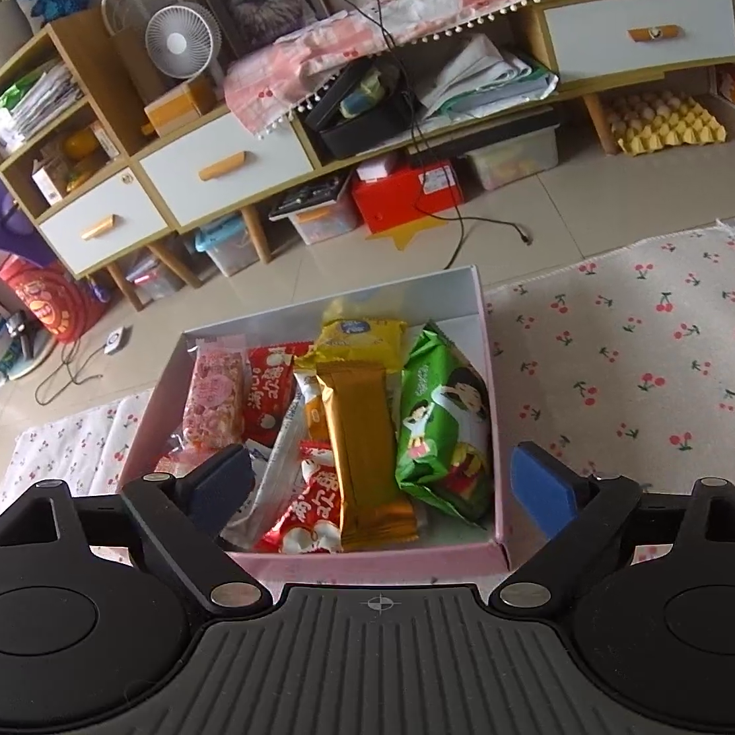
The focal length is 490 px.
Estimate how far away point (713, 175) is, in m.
0.84
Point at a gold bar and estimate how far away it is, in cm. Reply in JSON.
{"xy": [364, 458], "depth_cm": 24.6}
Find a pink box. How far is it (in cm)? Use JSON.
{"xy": [374, 560], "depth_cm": 21.1}
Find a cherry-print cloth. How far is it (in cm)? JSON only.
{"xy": [711, 379], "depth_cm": 24.5}
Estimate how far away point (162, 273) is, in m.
1.24
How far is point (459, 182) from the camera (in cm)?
107.2
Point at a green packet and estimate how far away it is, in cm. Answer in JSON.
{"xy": [444, 432], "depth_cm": 23.1}
